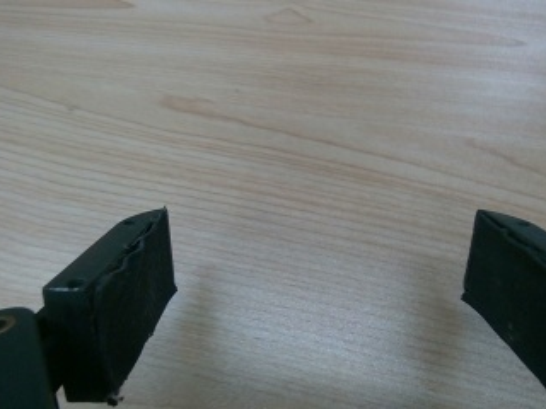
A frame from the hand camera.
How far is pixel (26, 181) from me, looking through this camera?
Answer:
The depth is 13.4 cm.
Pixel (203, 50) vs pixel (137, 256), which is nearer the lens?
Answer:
The closer one is pixel (137, 256).
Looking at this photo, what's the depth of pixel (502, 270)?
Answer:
About 7.7 cm.
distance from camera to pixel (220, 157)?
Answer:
13.4 cm, roughly.
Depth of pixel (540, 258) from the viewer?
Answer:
Its depth is about 6.8 cm.
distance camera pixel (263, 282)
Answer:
Estimated at 11.3 cm.
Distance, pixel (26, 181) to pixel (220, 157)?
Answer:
Best guess: 6.9 cm.
